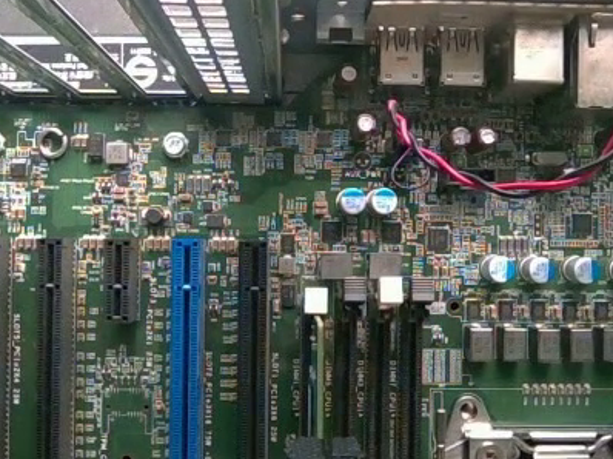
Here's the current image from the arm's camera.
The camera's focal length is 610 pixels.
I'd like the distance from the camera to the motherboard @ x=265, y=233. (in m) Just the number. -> 0.193
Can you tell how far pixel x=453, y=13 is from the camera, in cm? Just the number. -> 16.5
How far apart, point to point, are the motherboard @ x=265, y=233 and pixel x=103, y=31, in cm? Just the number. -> 8.4
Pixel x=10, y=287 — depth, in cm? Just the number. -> 18.9
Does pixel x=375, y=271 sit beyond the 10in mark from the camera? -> no
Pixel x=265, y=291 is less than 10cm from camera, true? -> no
